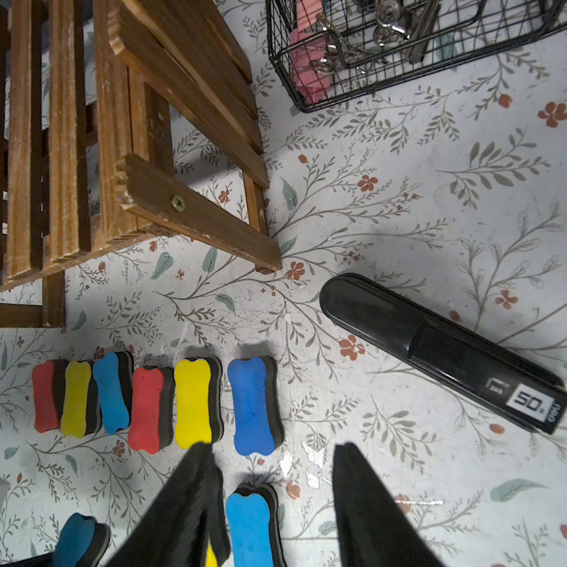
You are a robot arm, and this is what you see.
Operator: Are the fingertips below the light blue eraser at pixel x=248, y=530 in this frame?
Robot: No.
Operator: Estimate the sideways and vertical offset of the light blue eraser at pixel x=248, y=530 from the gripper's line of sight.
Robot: 2.2 cm to the left / 18.5 cm down.
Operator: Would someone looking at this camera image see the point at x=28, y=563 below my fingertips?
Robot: Yes.
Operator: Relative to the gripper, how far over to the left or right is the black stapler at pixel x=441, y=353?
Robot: 9.5 cm to the right.
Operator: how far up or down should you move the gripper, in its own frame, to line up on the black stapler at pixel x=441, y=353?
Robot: 3.1 cm down.
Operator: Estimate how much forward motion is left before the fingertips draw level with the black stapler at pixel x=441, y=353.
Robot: 8.6 cm.
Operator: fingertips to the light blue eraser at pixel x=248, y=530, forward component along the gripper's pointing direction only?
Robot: 7.6 cm.
